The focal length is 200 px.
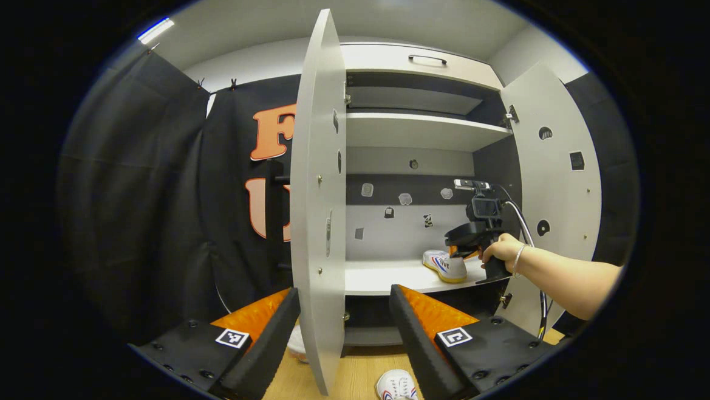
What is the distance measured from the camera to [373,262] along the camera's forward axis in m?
0.562

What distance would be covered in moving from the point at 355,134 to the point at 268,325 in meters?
0.524

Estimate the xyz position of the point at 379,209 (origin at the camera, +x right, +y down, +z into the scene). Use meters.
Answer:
(0.079, 0.035, 0.623)

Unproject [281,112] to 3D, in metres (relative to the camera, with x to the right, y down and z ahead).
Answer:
(-0.334, -0.461, 0.765)

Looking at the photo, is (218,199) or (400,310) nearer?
(400,310)

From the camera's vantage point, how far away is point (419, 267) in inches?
19.56

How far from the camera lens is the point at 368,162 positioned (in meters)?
0.622

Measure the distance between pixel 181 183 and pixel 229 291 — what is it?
65.6 centimetres

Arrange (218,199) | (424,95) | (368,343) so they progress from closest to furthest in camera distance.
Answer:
(368,343) → (424,95) → (218,199)

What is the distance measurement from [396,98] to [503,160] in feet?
1.346

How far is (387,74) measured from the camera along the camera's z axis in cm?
42.6

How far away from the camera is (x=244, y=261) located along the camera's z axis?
2.462ft

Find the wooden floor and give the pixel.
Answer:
(356, 380)

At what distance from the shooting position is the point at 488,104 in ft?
1.506

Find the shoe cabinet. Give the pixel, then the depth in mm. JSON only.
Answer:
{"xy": [418, 131], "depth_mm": 480}

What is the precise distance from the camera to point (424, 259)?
0.515m

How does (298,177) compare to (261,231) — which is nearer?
(298,177)

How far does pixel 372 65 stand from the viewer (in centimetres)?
40.6

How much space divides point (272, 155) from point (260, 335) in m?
0.808
